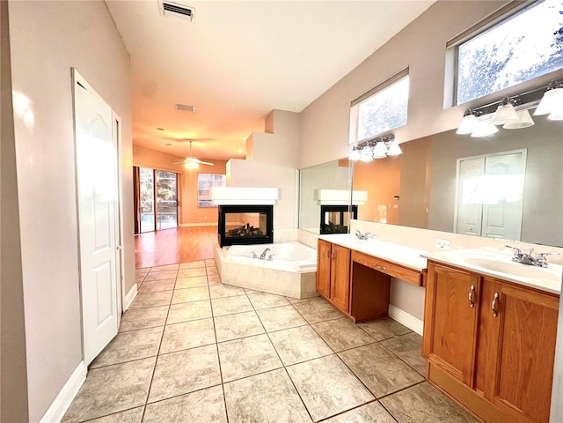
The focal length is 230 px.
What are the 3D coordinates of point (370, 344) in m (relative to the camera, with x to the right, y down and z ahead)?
(0.83, 1.22, 2.09)

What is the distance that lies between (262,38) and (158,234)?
6.93m

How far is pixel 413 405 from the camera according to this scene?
1.47 m

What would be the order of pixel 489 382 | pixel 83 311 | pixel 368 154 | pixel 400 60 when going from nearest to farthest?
pixel 489 382 → pixel 83 311 → pixel 400 60 → pixel 368 154

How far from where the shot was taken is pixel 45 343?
124 centimetres

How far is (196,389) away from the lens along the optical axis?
1567 millimetres

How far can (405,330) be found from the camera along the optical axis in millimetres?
2322

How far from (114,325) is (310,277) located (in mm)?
2183

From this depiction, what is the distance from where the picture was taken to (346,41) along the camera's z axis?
2473mm

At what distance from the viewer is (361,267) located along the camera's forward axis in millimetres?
2400

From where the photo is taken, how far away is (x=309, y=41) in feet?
8.16

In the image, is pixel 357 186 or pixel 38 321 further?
pixel 357 186

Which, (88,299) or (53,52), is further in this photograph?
(88,299)

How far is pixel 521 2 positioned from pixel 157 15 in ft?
9.50

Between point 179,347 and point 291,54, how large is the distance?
3.34m

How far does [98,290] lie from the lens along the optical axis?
191cm

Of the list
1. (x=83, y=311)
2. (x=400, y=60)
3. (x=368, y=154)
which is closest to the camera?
(x=83, y=311)

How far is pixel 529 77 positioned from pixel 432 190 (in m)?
0.94

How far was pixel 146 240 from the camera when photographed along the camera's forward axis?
263 inches

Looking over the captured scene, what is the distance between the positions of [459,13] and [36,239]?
3237 millimetres

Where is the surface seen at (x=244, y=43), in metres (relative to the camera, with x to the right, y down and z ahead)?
(-0.42, -1.89, 2.55)

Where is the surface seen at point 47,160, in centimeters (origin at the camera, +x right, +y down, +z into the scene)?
(-133, -29, 128)
